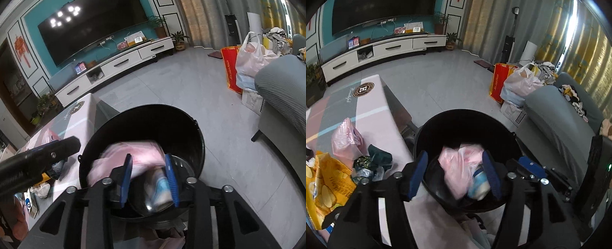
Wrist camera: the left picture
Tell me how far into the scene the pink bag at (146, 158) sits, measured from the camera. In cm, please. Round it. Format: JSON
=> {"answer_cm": 19}
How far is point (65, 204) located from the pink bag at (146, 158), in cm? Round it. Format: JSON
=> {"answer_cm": 15}
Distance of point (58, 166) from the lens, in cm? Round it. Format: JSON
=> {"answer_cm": 19}
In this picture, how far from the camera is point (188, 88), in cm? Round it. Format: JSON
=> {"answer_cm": 104}
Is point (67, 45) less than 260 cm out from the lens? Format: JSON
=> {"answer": true}
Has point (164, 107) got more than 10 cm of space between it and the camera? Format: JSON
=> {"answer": true}
